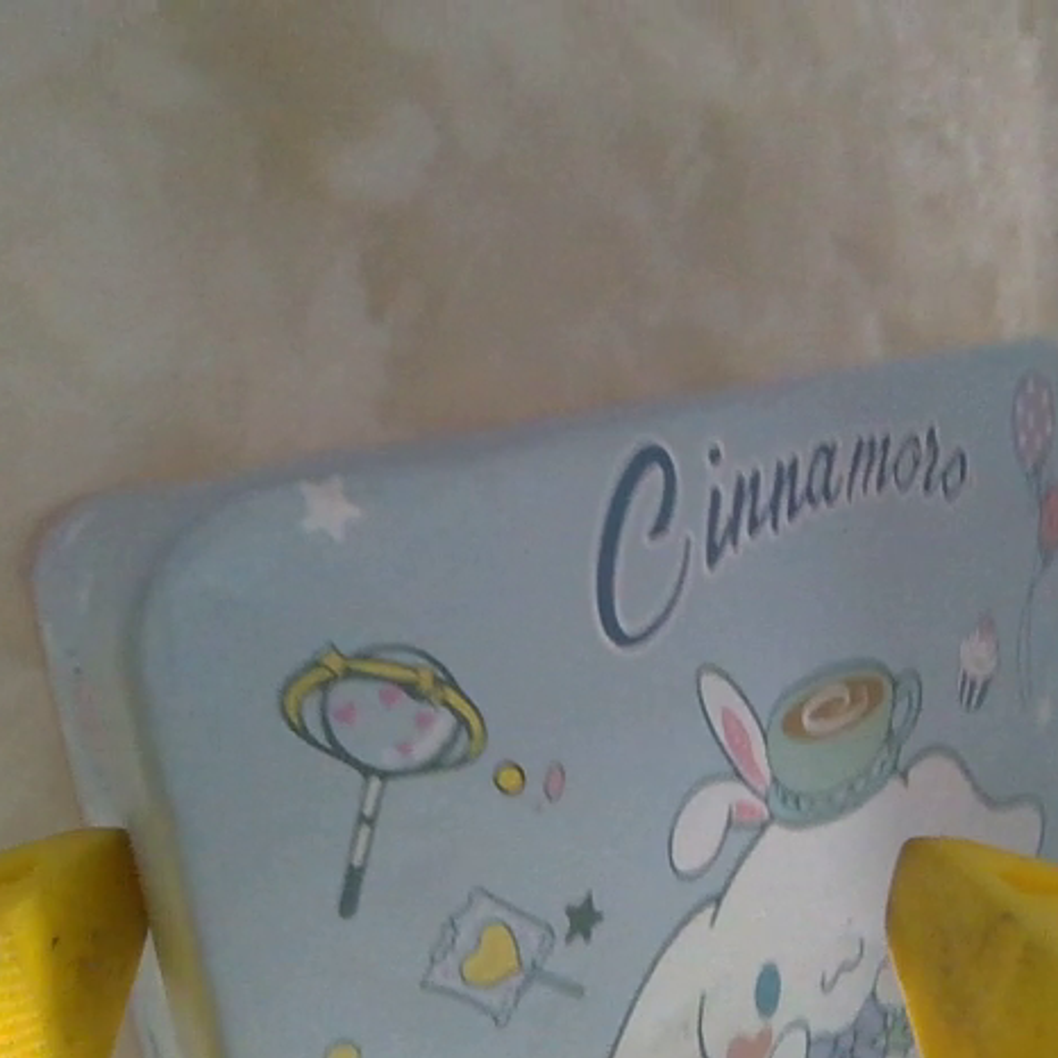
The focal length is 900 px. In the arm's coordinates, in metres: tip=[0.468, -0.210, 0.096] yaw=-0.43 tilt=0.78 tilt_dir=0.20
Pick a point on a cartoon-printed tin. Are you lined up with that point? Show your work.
Cartoon-printed tin: pixel (521, 754)
Going straight down, the gripper lands at: (490, 865)
Offset right in the picture: about 0.004 m
Offset up in the picture: about 0.012 m
Picture right, in the arm's axes = (cos(yaw), sin(yaw)) = (cos(-0.43), sin(-0.43)) = (0.909, -0.417)
Picture up, in the arm's axes = (-sin(yaw), cos(yaw)) = (0.417, 0.909)
Move = offset right * picture right + offset up * picture up = 0.004 * (0.909, -0.417) + 0.012 * (0.417, 0.909) = (0.009, 0.009) m
New position = tip + move = (0.468, -0.210) + (0.009, 0.009) = (0.477, -0.201) m
Length of the move = sqrt(0.009^2 + 0.009^2) = 0.013 m
Lined up (within 0.02 m)? 0.013 < 0.02, so yes
